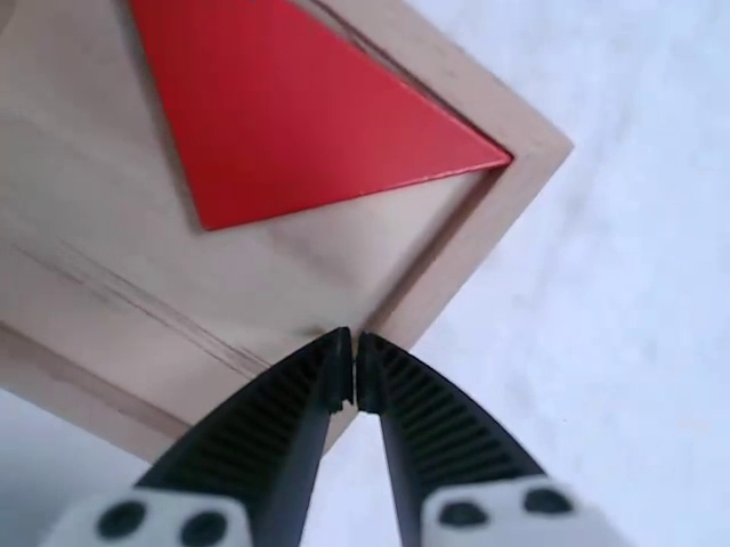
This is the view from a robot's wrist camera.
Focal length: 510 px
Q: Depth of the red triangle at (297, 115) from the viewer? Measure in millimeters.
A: 117 mm
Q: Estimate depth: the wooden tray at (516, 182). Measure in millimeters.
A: 121 mm
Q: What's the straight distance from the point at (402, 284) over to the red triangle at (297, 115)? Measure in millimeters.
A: 48 mm
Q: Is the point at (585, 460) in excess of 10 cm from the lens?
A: Yes
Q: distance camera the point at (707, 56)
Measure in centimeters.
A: 11.6 cm
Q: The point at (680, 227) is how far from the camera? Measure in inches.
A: 5.0 in
